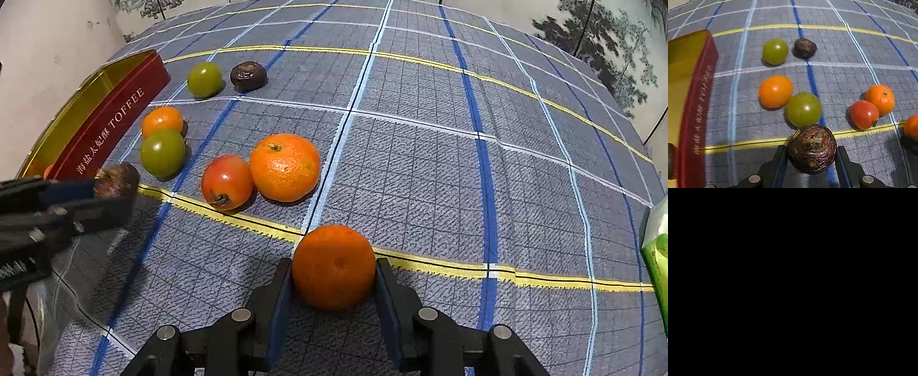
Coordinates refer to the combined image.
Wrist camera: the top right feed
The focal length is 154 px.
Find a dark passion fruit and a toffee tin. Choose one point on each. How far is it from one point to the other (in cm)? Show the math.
Dark passion fruit: at (811, 149), depth ≈ 10.7 cm
Toffee tin: at (699, 100), depth ≈ 14.1 cm
Difference across the image ≈ 13.1 cm
Depth difference = 14.1 − 10.7 = 3.4 cm
Total distance = √(difference across the image² + depth difference²) = √(13.1² + 3.4²) = 13.5 cm
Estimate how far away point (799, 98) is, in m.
0.150
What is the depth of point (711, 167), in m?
0.132
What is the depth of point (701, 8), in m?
0.308
